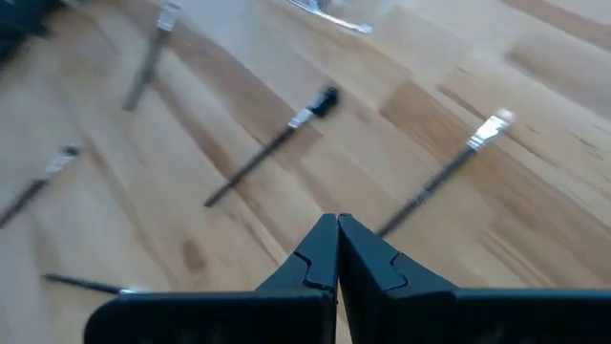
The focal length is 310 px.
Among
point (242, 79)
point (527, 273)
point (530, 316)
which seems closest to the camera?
point (530, 316)

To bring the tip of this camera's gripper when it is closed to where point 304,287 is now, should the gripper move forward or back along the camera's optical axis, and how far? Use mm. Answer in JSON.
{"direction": "back", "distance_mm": 50}

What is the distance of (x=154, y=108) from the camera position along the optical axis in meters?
0.330

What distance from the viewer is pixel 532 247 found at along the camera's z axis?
0.643 ft

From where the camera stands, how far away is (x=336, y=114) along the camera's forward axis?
26.4cm

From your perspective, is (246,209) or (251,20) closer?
(246,209)

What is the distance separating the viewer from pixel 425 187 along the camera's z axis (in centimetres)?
22.5

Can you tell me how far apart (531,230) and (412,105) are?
0.120m

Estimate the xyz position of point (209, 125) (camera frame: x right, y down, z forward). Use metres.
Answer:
(-0.098, -0.046, 0.301)

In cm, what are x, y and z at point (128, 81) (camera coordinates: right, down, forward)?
(-21.0, -10.5, 35.4)

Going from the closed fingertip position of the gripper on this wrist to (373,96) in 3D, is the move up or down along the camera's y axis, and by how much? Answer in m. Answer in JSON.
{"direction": "up", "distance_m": 0.082}

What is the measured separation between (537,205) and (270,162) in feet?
0.649

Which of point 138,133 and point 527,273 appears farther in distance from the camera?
point 138,133

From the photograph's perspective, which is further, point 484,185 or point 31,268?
point 31,268

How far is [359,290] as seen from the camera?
7.5 cm

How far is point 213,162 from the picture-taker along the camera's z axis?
28.7 centimetres

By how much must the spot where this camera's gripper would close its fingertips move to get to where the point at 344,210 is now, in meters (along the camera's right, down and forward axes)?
(0.015, 0.010, 0.130)

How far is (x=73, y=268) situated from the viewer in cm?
30.1

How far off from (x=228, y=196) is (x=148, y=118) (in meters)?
0.139

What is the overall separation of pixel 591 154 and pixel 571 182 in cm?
2.3

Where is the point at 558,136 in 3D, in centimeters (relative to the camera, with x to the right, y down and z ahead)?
(16.9, -2.5, 20.9)

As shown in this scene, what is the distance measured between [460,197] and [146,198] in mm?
277

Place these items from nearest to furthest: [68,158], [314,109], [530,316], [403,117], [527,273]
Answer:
[530,316] → [527,273] → [403,117] → [314,109] → [68,158]

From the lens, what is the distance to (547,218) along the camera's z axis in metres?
0.198

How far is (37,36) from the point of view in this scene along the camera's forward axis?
0.436m

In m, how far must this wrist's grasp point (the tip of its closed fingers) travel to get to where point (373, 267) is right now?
0.042

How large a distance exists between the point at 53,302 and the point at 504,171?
1.348 ft
